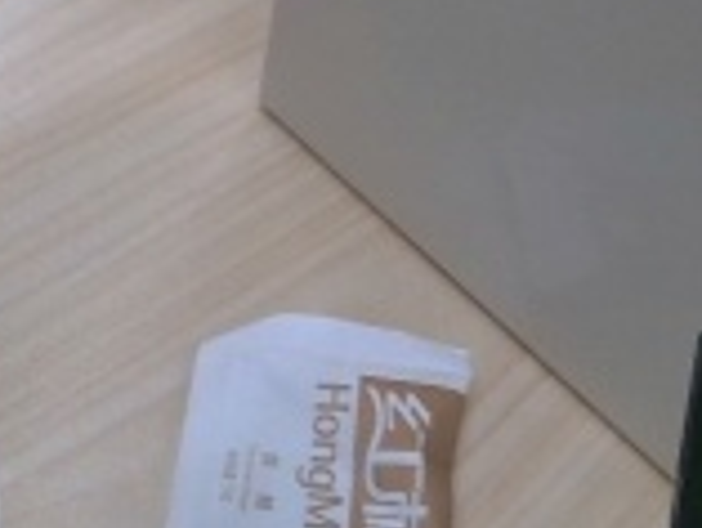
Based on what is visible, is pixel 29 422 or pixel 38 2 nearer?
pixel 29 422

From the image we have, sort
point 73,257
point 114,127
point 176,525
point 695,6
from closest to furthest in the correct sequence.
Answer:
point 695,6, point 176,525, point 73,257, point 114,127

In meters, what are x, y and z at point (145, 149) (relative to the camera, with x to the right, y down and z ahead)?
(-0.044, -0.024, 0.203)

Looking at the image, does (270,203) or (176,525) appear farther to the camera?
(270,203)

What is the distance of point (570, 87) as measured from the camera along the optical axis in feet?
0.50

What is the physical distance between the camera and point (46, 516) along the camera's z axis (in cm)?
15.5

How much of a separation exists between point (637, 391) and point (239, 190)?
0.09 meters

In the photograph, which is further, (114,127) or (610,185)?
(114,127)

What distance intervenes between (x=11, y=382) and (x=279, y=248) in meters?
0.06

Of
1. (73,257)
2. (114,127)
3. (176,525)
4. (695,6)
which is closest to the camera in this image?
(695,6)

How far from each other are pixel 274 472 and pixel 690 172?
0.08 metres

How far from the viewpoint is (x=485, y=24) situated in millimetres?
159

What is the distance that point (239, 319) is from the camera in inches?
7.26

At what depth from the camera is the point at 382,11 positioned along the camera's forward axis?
0.17 metres

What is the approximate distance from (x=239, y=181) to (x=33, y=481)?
0.08 metres

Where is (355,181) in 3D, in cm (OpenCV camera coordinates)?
(0.0, -1.7, 20.3)

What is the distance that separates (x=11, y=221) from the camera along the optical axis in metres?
0.19

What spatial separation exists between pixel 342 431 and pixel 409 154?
55mm

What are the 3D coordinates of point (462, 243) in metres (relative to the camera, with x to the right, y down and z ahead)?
(0.021, -0.004, 0.189)

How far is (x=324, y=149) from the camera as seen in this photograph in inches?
8.09

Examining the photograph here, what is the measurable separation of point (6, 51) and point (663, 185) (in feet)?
0.46

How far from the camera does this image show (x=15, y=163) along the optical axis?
19.4cm

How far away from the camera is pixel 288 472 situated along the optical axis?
0.16 m
